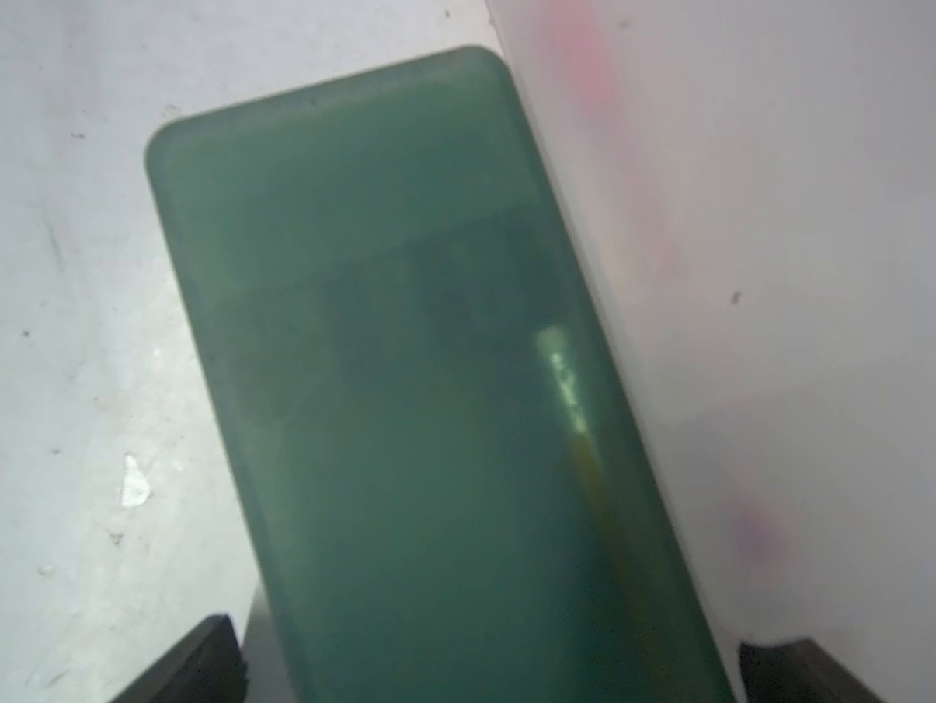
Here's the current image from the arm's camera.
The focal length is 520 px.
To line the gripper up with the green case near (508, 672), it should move 0.005 m to the right and 0.010 m down.
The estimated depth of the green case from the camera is 0.101 m.
